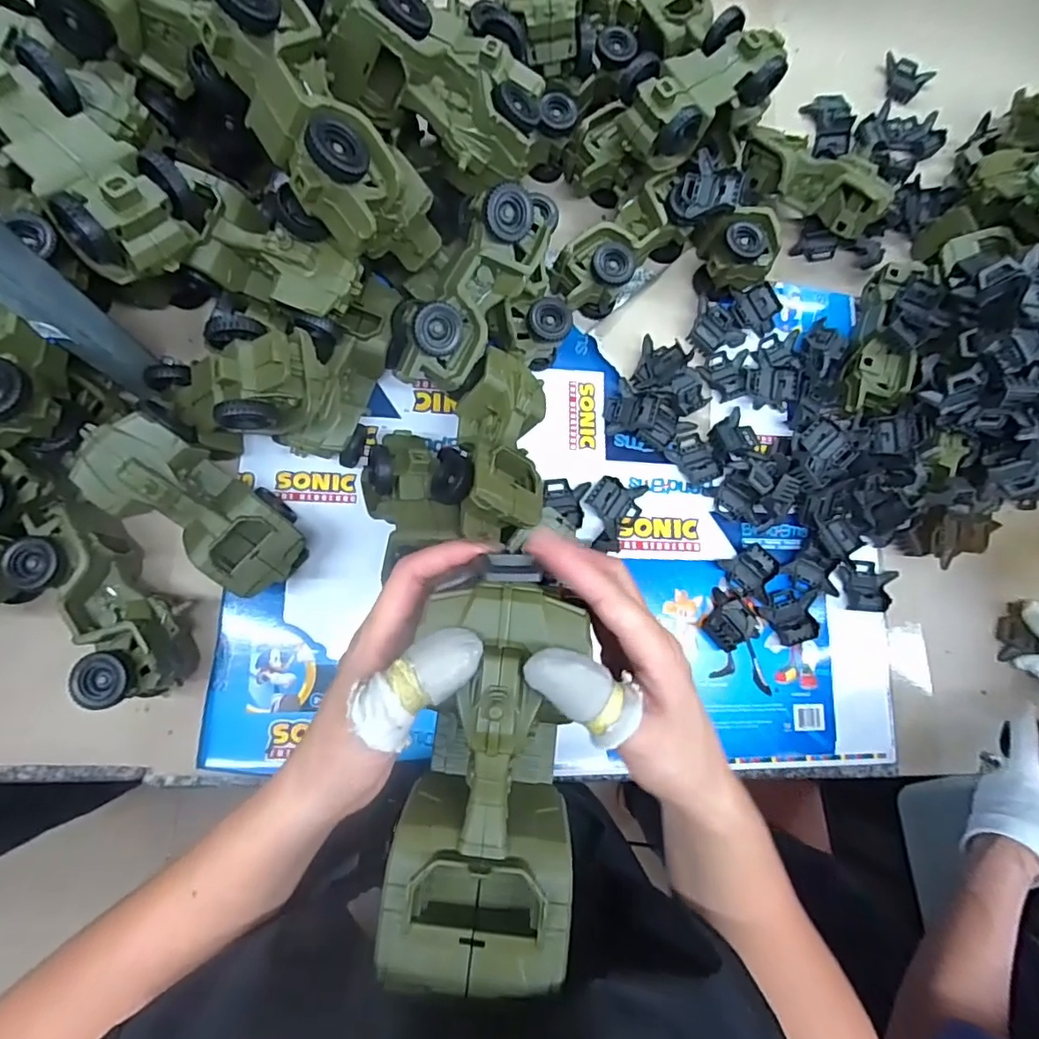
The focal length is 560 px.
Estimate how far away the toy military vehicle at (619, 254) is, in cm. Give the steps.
Endpoints: (550, 276), (676, 176)
Actual size: about 17.1 cm
Apparent size = sqrt((676 - 550)^2 + (276 - 176)^2) = 161 px
Distance from the camera = focal length * actual size / apparent size = 560 * 17.1 / 161 = 59.5 cm
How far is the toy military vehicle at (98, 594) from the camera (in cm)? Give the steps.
Endpoints: (42, 507), (156, 696)
Actual size: about 19.3 cm
Apparent size = sqrt((156 - 42)^2 + (696 - 507)^2) = 221 px
Distance from the camera = focal length * actual size / apparent size = 560 * 19.3 / 221 = 48.9 cm
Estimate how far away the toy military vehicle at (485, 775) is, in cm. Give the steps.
Endpoints: (507, 555), (468, 996)
Actual size: about 20.0 cm
Apparent size = sqrt((507 - 468)^2 + (996 - 555)^2) = 443 px
Distance from the camera = focal length * actual size / apparent size = 560 * 20.0 / 443 = 25.3 cm
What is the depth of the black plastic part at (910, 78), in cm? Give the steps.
Endpoints: (886, 54), (933, 77)
Actual size: about 6.8 cm
Apparent size = sqrt((933 - 886)^2 + (77 - 54)^2) = 52 px
Distance from the camera = focal length * actual size / apparent size = 560 * 6.8 / 52 = 73.2 cm
